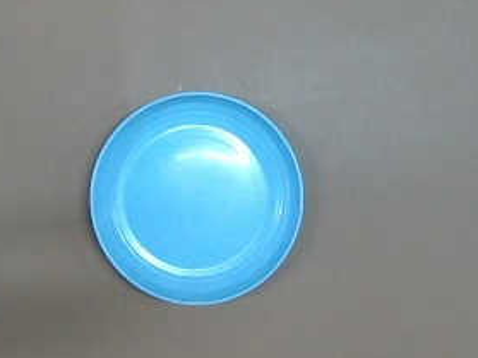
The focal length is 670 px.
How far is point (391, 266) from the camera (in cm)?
64.6
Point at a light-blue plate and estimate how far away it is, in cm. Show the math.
Position in the image: (197, 177)
Edges: (91, 198), (302, 198)
Apparent size = 302 − 91 = 211 px
Actual size ≈ 19.5 cm
Depth = focal length × actual size / apparent size = 670 × 19.5 / 211 = 61.9 cm
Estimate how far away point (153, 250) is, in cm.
62.7
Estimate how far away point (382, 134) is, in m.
0.640
